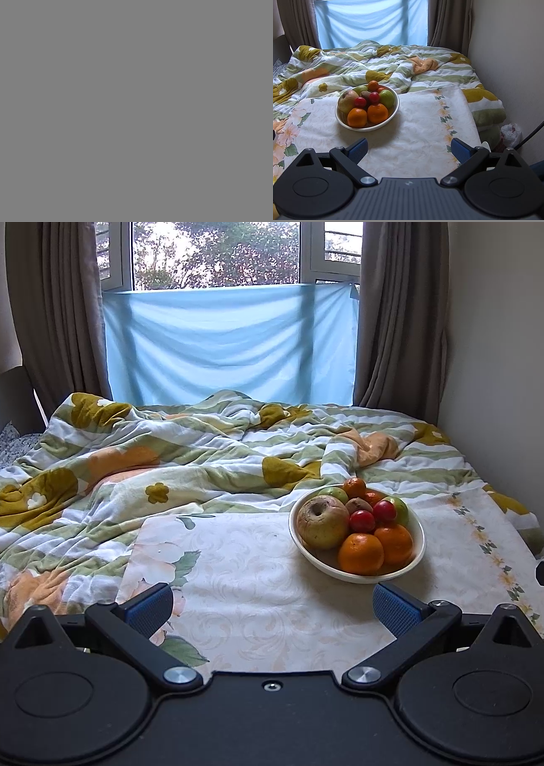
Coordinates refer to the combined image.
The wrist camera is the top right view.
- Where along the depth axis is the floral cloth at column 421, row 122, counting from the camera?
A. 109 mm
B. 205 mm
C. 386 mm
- C.
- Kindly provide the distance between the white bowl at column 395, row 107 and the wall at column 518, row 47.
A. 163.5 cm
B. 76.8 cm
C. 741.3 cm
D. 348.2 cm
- B.
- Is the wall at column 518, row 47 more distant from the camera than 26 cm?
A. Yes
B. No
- A.
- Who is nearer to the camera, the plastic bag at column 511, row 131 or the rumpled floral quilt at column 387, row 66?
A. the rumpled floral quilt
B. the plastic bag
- B.
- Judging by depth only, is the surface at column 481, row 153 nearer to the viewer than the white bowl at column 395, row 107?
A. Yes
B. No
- A.
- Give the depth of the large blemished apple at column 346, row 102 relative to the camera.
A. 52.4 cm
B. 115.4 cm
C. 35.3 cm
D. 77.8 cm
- C.
